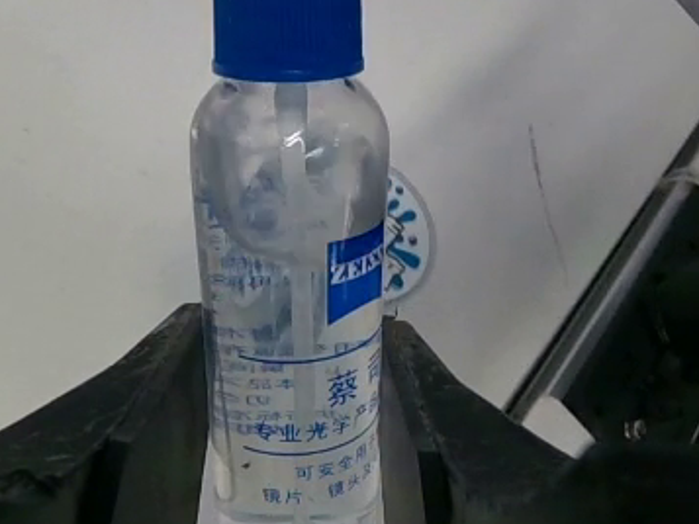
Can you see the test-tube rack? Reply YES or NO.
NO
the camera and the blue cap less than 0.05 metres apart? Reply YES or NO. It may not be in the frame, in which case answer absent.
NO
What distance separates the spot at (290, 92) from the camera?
0.111 metres
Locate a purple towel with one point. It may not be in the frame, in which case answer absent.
absent
